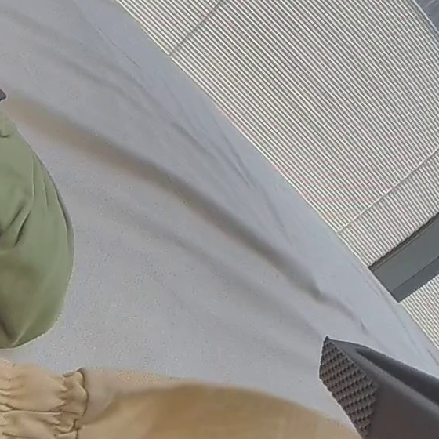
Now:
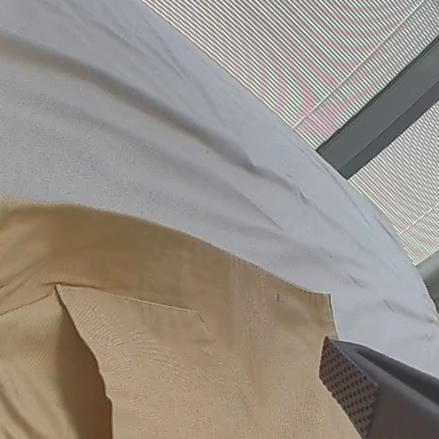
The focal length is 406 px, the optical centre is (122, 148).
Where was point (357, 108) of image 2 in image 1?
[414, 227]
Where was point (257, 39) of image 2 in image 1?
[320, 149]
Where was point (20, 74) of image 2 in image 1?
[102, 177]
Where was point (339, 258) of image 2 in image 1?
hidden
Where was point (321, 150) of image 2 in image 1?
[373, 268]
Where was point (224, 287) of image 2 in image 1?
out of view
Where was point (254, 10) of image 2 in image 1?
[320, 119]
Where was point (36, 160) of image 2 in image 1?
[116, 285]
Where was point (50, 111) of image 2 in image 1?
[131, 225]
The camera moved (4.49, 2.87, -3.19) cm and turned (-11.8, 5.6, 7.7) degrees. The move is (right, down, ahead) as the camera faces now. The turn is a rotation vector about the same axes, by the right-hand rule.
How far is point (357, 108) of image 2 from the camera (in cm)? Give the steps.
In image 1: (414, 227)
Lens distortion: too large to triangulate
Estimated depth ~ 135.5 cm
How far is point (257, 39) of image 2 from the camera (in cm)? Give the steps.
In image 1: (320, 149)
Lens distortion: too large to triangulate
Estimated depth ~ 124.6 cm
